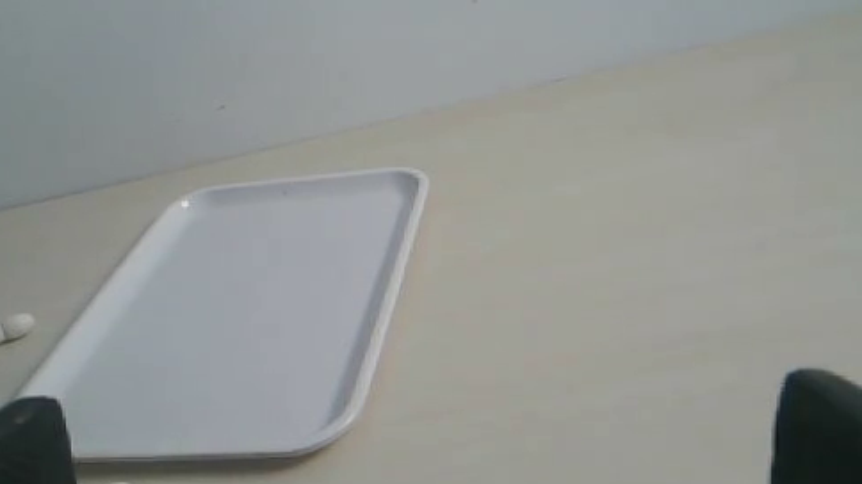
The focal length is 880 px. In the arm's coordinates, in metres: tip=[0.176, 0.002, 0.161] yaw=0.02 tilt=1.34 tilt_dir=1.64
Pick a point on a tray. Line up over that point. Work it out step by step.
Tray: pixel (228, 344)
Spot straight below the gripper: below the image
Gap right in the image ≈ -0.137 m
Gap up in the image ≈ 0.281 m
Image right, in the arm's axes = (cos(yaw), sin(yaw)) = (cos(0.02), sin(0.02)) = (1.000, 0.020)
Image up, in the arm's axes = (-sin(yaw), cos(yaw)) = (-0.020, 1.000)
Move = gap right · image right + gap up · image up = -0.137 · (1.000, 0.020) + 0.281 · (-0.020, 1.000) = (-0.143, 0.278) m
New position = tip + move = (0.176, 0.002) + (-0.143, 0.278) = (0.033, 0.280) m
Distance to move = √((-0.143)² + 0.278²) = 0.313 m
Lined up already (within 0.02 m)? 0.313 ≥ 0.02, so no
